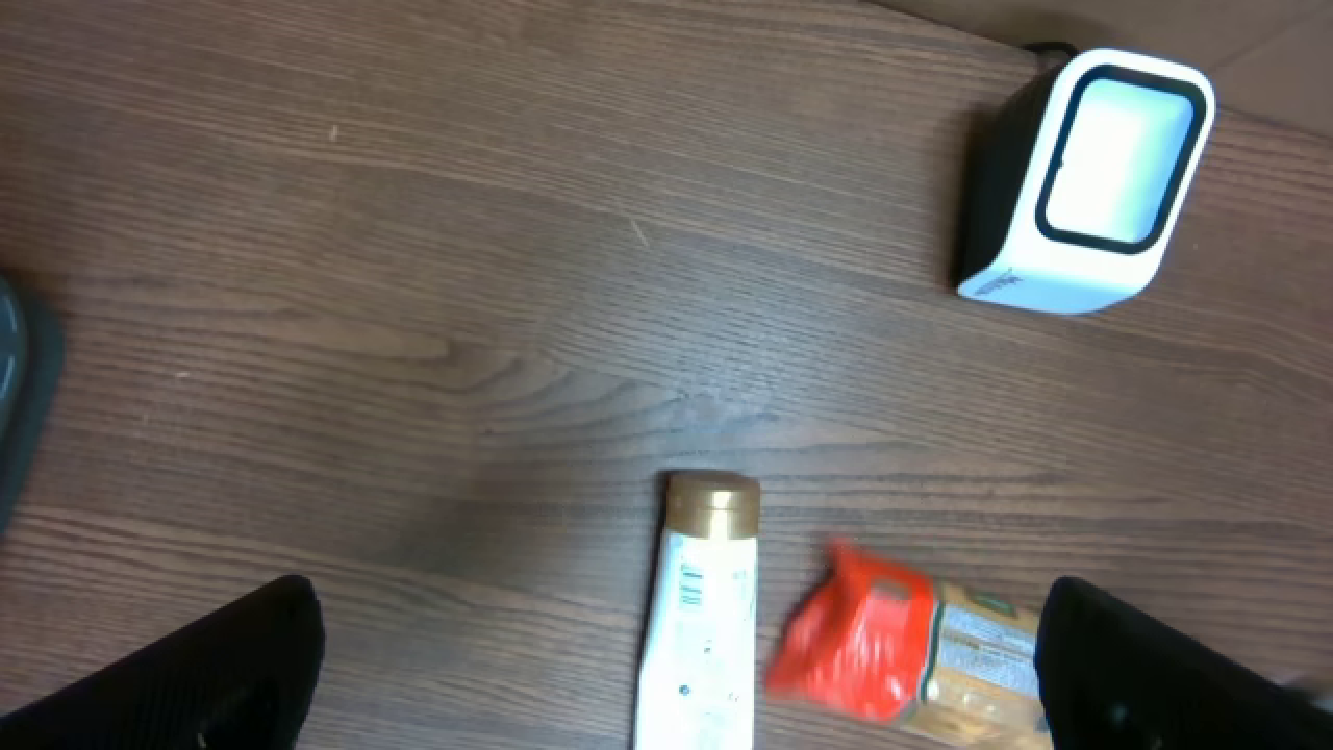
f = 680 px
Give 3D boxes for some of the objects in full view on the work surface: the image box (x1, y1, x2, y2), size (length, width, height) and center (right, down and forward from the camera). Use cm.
white and black speaker: [958, 48, 1216, 315], [11.5, 8.7, 9.1], [21.8, -9.7, 36.9] cm

